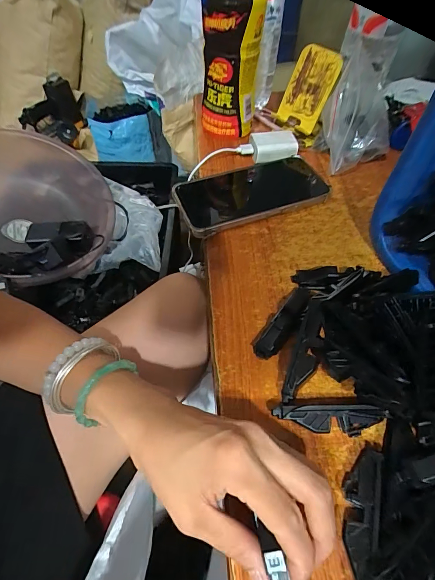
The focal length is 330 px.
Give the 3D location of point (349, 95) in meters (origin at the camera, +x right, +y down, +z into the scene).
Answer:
(0.148, -0.218, 0.375)

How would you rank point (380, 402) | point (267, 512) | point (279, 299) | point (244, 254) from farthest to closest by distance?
point (244, 254) → point (279, 299) → point (380, 402) → point (267, 512)

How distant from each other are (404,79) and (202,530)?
0.604 metres

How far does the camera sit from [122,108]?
92.9 cm

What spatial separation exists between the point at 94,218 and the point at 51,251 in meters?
0.162

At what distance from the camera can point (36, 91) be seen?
3.612 feet

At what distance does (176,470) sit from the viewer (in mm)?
183

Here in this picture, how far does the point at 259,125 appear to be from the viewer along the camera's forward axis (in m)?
0.475

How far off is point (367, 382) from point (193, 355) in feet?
0.517

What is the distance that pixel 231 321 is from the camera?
291 millimetres

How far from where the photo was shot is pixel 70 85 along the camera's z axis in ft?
3.691

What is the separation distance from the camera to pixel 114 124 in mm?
833

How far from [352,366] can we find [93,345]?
0.196 meters

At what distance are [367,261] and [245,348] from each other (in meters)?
0.159

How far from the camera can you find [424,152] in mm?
260

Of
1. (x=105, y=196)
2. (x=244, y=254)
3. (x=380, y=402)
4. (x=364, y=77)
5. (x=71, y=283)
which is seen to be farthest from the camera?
(x=105, y=196)

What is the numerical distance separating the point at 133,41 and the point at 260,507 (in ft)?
3.358

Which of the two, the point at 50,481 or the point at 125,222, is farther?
the point at 125,222

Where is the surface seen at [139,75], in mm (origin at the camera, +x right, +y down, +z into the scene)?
(-184, -503, 782)

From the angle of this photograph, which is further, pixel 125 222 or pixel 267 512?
pixel 125 222

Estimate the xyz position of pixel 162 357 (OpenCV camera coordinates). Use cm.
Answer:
(-5.2, 6.3, 31.3)

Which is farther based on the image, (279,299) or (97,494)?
(97,494)

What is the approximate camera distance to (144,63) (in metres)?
0.851
